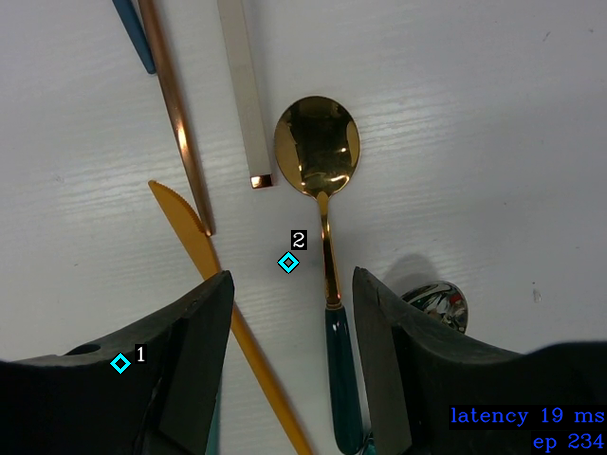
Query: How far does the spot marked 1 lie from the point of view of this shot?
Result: around 62mm
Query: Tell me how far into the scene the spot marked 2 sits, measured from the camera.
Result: around 194mm
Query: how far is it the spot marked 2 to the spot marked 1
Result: around 134mm
